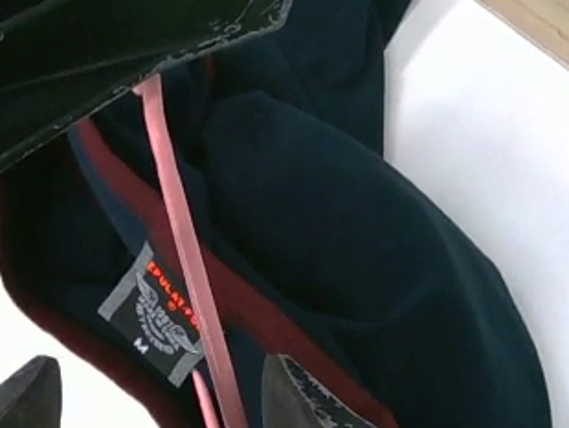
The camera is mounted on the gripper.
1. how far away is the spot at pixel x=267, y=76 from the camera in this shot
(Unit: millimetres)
316
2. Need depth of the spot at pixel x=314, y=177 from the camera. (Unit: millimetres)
277
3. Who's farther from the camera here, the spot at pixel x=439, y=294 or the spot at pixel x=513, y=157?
spot at pixel x=513, y=157
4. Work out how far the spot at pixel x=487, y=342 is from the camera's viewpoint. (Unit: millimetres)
254
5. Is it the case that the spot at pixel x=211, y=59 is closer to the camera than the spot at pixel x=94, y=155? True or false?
False.
